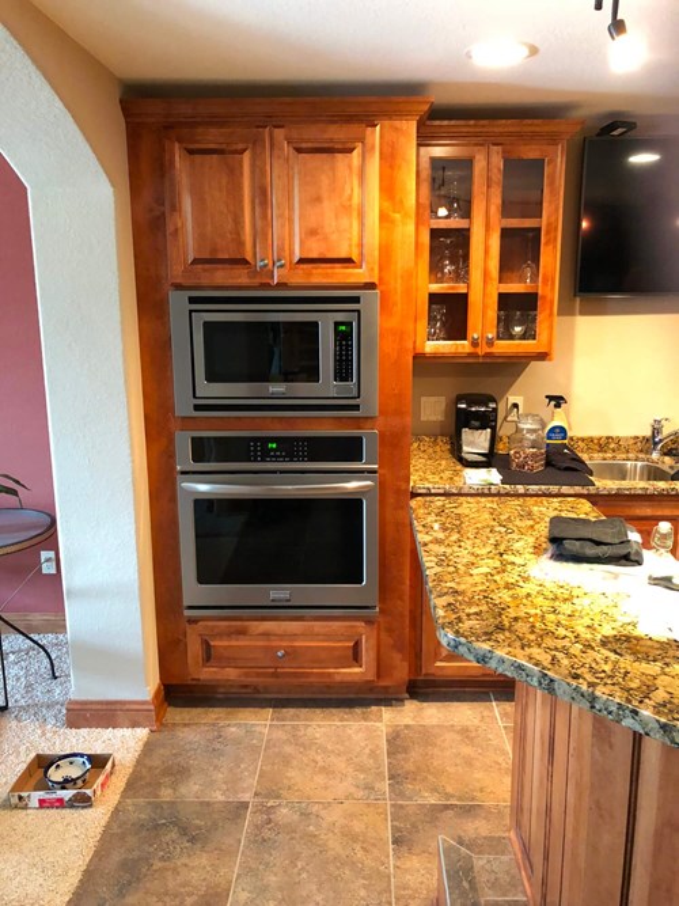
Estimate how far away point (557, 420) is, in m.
3.064
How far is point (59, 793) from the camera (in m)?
2.195
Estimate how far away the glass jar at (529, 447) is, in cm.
284.6
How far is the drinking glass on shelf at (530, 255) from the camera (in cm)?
270.9
